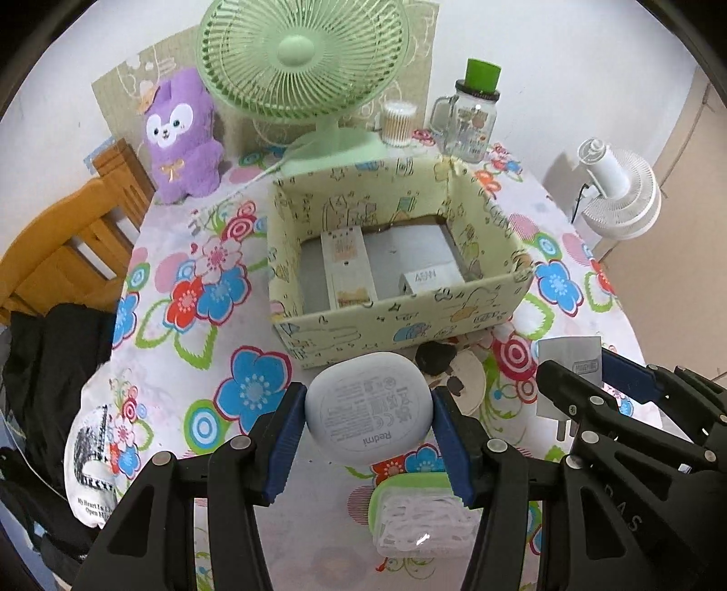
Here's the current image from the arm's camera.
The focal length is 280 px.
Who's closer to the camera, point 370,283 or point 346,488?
Point 346,488
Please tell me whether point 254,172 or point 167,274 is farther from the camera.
Point 254,172
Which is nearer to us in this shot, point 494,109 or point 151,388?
Point 151,388
